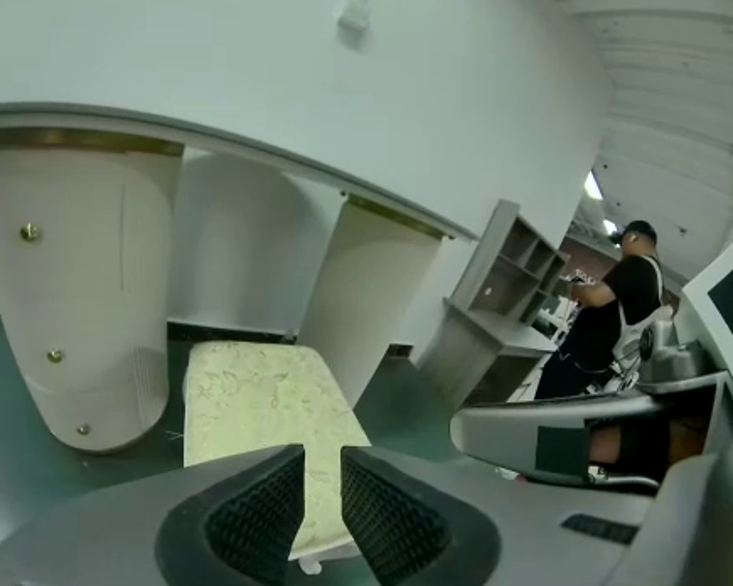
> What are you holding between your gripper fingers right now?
Nothing, the gripper is empty.
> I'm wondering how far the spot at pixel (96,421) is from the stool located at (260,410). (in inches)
~16.4 in
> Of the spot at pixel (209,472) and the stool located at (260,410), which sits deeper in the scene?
The stool located at (260,410)
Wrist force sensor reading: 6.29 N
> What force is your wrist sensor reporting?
6.29 N
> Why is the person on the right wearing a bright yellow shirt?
The person's shirt is actually black, not yellow.
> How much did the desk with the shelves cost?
I can't tell from the photo.
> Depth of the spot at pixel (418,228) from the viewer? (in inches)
~21.4 in
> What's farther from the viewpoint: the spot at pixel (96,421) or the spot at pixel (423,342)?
The spot at pixel (423,342)
